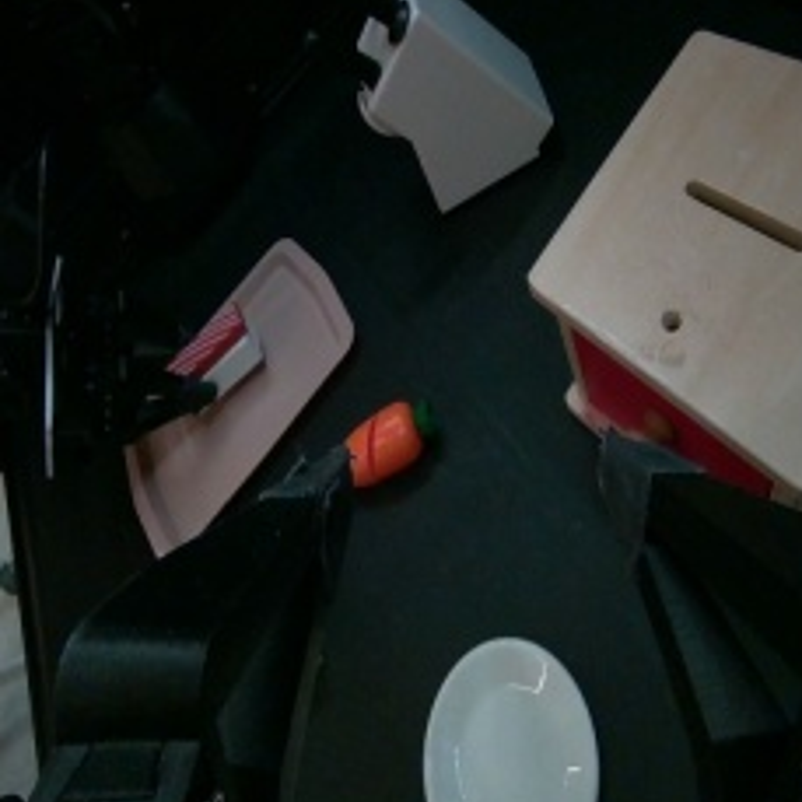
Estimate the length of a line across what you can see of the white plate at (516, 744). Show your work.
True size ≈ 10.0 cm
Edge pixels: (425, 744), (597, 744)
Size in pixels = 597 - 425 = 172 px
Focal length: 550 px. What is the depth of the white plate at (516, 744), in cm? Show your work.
Depth = focal length · true size / size in pixels = 550 · 10.0 / 172 = 32.0 cm
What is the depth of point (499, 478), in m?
0.408
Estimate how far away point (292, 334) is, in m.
0.534
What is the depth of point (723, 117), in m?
0.298
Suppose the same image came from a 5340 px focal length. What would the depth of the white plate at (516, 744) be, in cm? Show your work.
Depth = focal length · true size / size in pixels = 5340 · 10.0 / 172 = 310.5 cm
